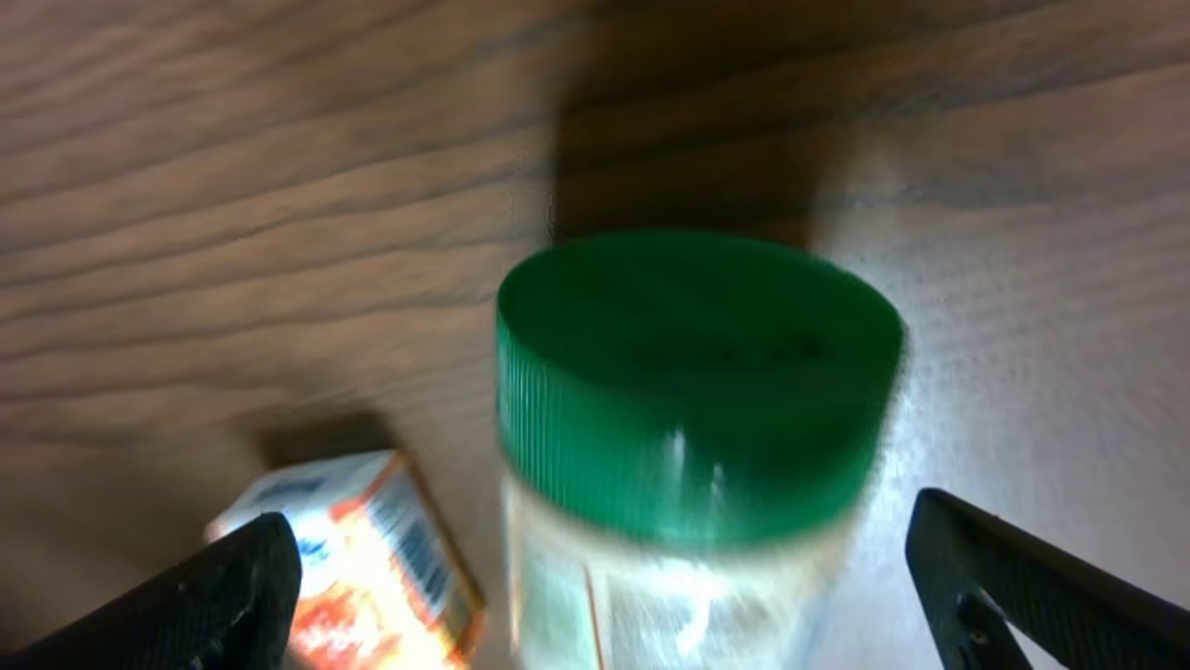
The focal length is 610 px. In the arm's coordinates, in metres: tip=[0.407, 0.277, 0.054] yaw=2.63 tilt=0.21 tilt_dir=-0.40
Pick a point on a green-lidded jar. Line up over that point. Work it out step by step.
Green-lidded jar: pixel (700, 350)
Spot straight below the gripper: (588, 553)
Error right in the image ~ 0.014 m
Error up in the image ~ 0.030 m
Image right, in the arm's axes = (cos(yaw), sin(yaw)) = (cos(2.63), sin(2.63)) = (-0.872, 0.490)
Image up, in the arm's axes = (-sin(yaw), cos(yaw)) = (-0.490, -0.872)
Move = error right * image right + error up * image up = 0.014 * (-0.872, 0.490) + 0.030 * (-0.490, -0.872) = (-0.027, -0.019) m
Target = tip + move = (0.407, 0.277) + (-0.027, -0.019) = (0.380, 0.258) m
Distance to move = sqrt((-0.027)**2 + (-0.019)**2) = 0.033 m
Already lined up (within 0.02 m)? 0.033 >= 0.02, so no
